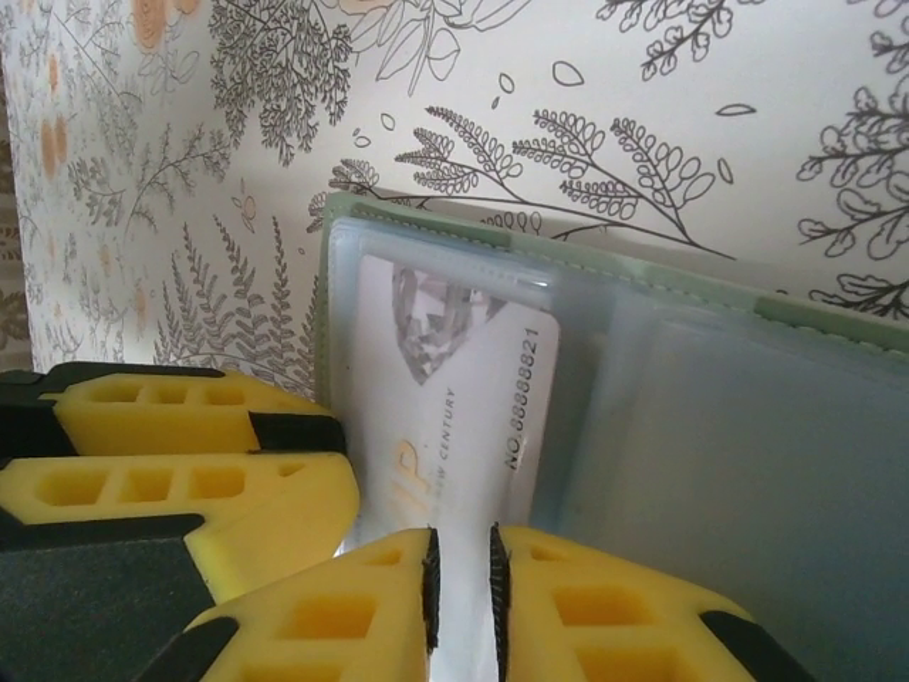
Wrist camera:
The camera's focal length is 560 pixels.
Which direction along each gripper axis, and how far, to get the fingertips on the card holder seen at (725,448), in inches? Leave out the unit. Positive means right and up and forward. Answer: [+1.4, +1.1, -0.3]
